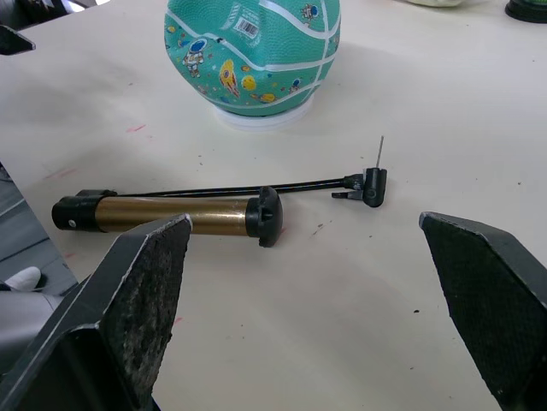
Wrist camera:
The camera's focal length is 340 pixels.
What's the camera's distance to point (174,20)?
roughly 12.2 inches
Could you tell me how far apart point (152,253) and point (257,324) really are?
roughly 6.0 inches
Give me the depth of point (281,285).
roughly 8.8 inches
Tell which is farther away: point (22,175) or point (235,20).
point (22,175)
From point (174,20), how far is point (22,175)?
roughly 8.7 inches
Tell me how far into the scene point (257,324) sits, measured from the camera.
roughly 8.2 inches
Please tell me the depth of point (487,376) as seen from the camera.
roughly 2.9 inches
distance camera point (152,253)
roughly 2.8 inches
